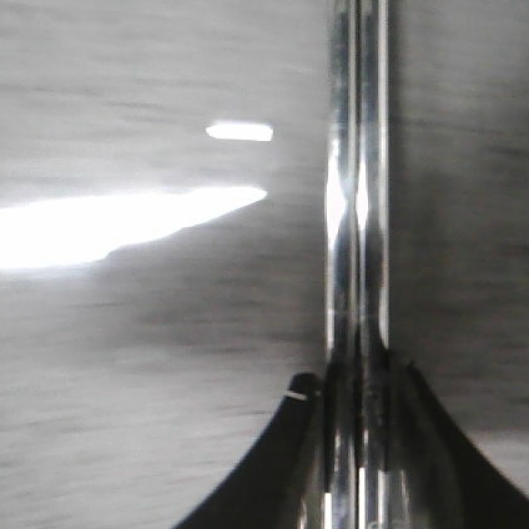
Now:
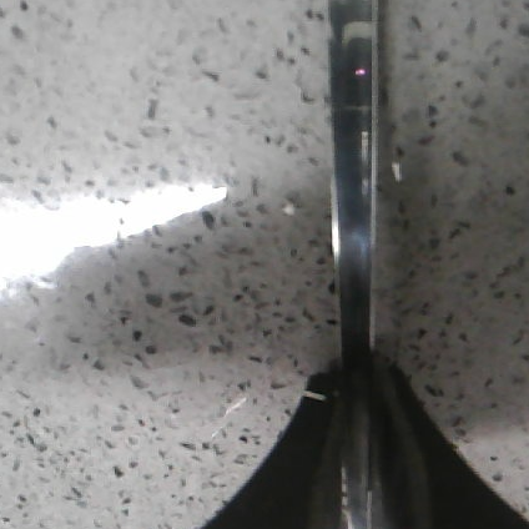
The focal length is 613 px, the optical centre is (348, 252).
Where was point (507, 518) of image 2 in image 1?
on the gripper
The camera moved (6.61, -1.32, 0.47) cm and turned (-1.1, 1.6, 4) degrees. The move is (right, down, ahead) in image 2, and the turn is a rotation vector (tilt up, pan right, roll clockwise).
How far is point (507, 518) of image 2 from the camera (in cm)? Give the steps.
In image 1: it moves with the camera, so can't triangulate
Estimated depth ≈ 6.9 cm
